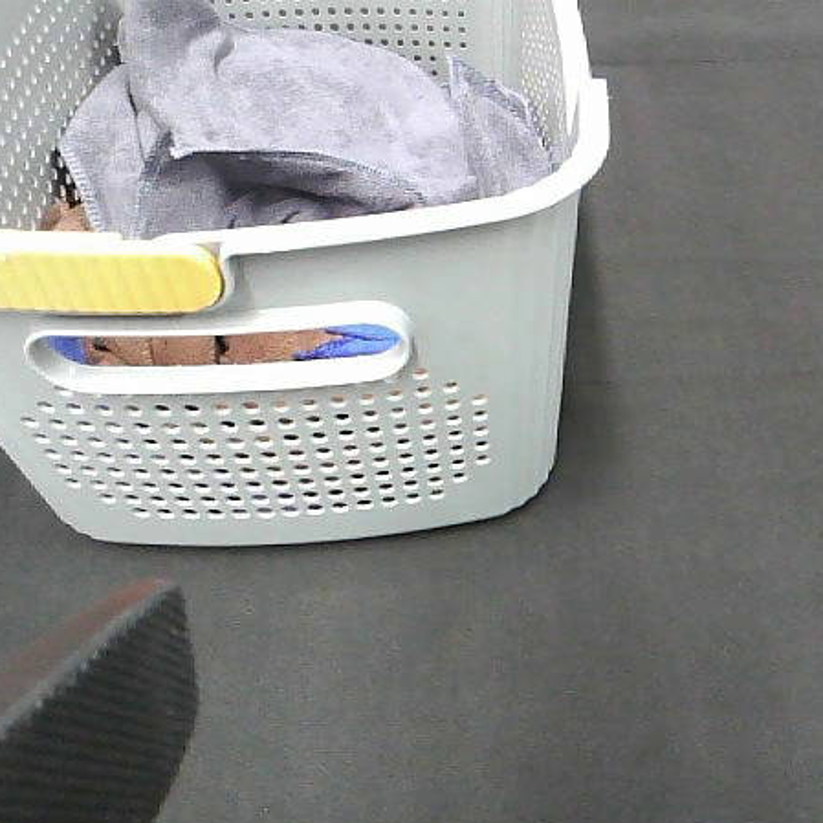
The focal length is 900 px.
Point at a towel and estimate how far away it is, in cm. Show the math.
Position in the image: (283, 109)
Edges: (70, 125), (493, 82)
Size in the image = √((493 - 70)² + (125 - 82)²) = 425 px
True size ≈ 22.2 cm
Distance = focal length × true size / size in the image = 900 × 22.2 / 425 = 47.0 cm
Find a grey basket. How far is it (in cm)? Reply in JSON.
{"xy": [330, 466], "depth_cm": 36.1}
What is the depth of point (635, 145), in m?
0.622
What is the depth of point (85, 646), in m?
0.096
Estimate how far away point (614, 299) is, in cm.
52.2
